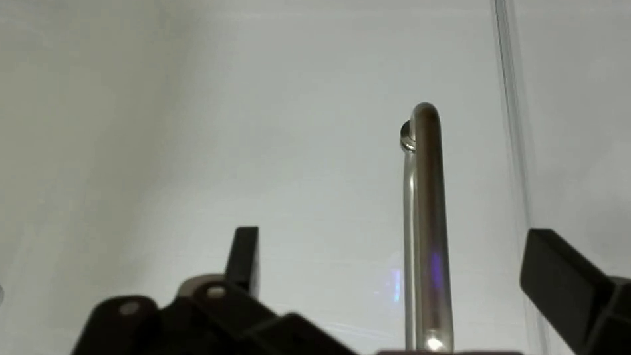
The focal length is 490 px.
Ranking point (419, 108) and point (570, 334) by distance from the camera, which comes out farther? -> point (419, 108)
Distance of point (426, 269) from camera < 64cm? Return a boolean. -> true
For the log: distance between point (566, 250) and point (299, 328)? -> 8.5cm
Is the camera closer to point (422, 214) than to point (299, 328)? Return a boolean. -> false
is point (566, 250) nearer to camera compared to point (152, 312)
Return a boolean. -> false
